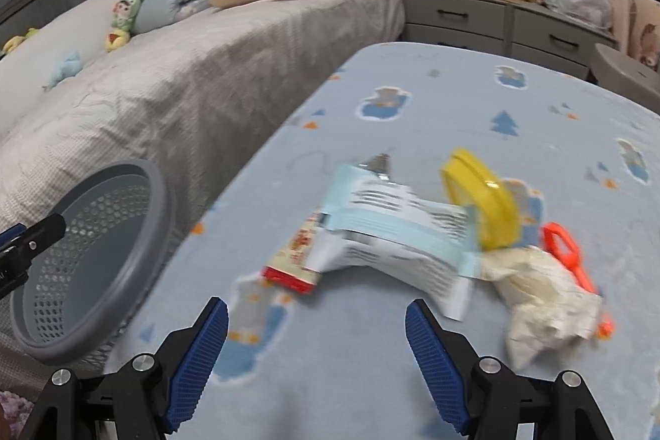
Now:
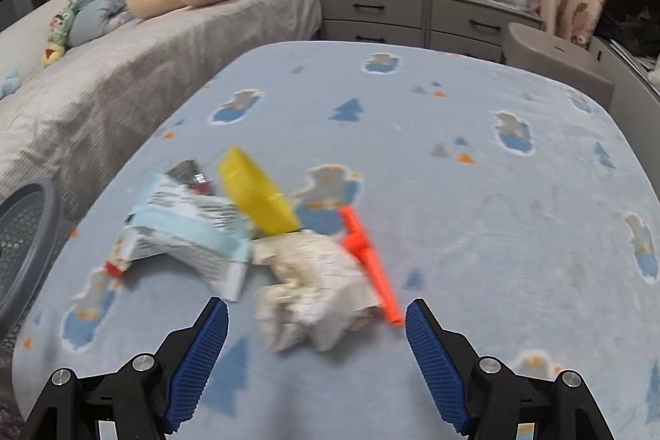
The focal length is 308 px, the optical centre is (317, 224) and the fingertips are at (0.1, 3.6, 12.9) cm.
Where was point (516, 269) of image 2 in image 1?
[656, 288]
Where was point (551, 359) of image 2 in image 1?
out of view
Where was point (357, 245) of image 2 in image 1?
[571, 263]
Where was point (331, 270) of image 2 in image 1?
[567, 287]
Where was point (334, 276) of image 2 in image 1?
[570, 292]
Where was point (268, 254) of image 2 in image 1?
[506, 269]
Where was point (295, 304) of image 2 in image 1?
[553, 321]
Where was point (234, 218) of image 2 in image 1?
[463, 229]
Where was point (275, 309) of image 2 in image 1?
[531, 327]
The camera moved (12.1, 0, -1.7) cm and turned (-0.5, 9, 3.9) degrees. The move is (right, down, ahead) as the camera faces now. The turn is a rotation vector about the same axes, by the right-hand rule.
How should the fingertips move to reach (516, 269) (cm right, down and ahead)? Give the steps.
Match in image 1: (656, 288)
Lens distortion: too large to triangulate
Depth by eye ≈ 19.4 cm
Right of the camera ≈ 14.9 cm
Down from the camera ≈ 3.4 cm
Offset = (right, down, depth) − fingertips = (14.9, 3.4, 19.4) − (0.1, 3.6, 12.9) = (14.8, -0.2, 6.5) cm
Between the fingers? no
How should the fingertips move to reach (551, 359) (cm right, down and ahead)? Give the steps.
Match in image 1: out of view, so can't triangulate
Depth by eye ≈ 14.8 cm
Right of the camera ≈ 15.8 cm
Down from the camera ≈ 9.1 cm
Offset = (right, down, depth) − fingertips = (15.8, 9.1, 14.8) − (0.1, 3.6, 12.9) = (15.7, 5.5, 1.9) cm
Between the fingers? no
